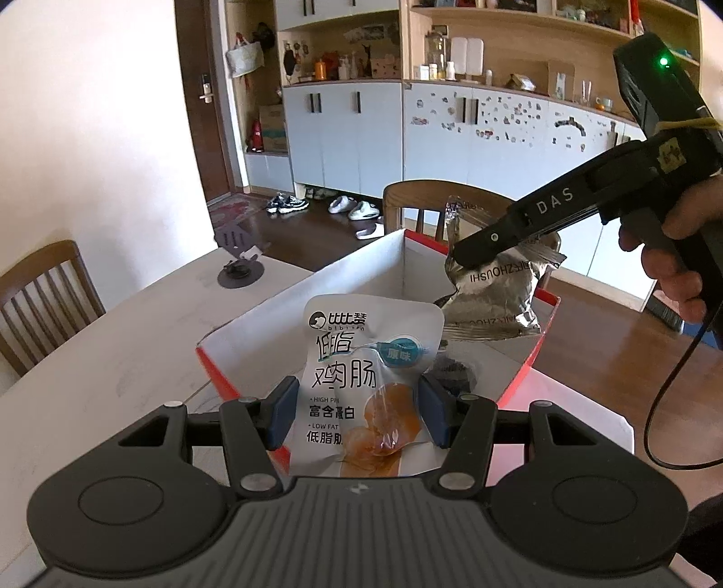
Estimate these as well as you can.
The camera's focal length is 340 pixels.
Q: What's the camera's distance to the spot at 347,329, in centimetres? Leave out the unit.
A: 14.8
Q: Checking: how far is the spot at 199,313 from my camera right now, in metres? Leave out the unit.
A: 0.461
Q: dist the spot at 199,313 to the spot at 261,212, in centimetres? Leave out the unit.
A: 228.2
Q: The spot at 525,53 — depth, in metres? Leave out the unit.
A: 1.306
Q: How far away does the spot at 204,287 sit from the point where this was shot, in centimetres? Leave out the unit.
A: 51.3
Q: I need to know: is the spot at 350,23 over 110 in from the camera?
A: No.
